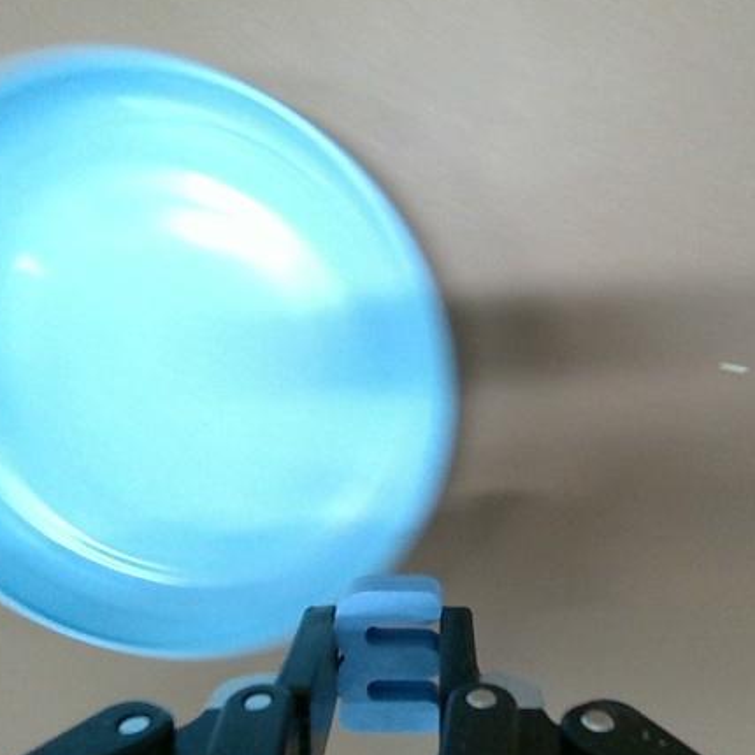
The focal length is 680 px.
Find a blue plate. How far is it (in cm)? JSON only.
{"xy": [160, 355], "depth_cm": 23.3}
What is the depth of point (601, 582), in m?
0.250
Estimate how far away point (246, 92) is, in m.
0.190
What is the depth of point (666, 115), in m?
0.208
